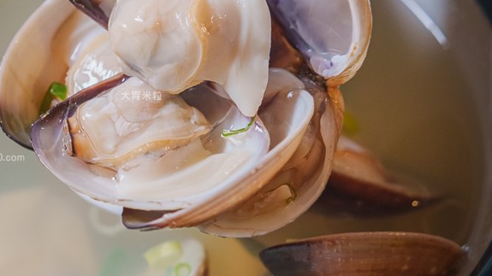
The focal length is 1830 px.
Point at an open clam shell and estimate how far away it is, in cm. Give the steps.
Pixel: (155, 179)
Opposite edges: (39, 156), (265, 154)
Apparent span = sqrt((265 - 39)^2 + (156 - 154)^2) = 226 px
Real span: about 3.8 cm
Distance = focal length * real span / apparent span = 1830 * 3.8 / 226 = 30.8 cm
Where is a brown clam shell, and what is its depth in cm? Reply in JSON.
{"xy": [360, 271], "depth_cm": 30.7}
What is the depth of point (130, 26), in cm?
29.6
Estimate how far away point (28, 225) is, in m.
0.341
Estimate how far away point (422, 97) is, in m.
0.348
